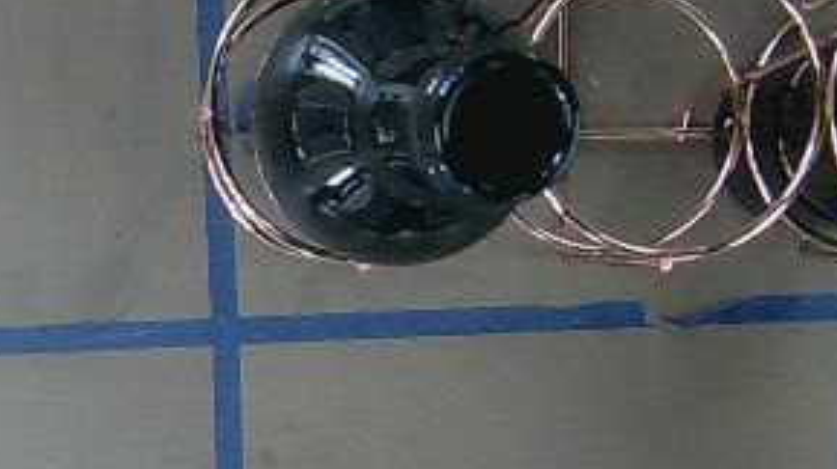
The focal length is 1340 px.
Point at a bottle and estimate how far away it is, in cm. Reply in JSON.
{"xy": [412, 120], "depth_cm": 24.5}
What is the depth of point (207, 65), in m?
0.475
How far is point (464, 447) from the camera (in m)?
0.491
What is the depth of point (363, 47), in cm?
31.3
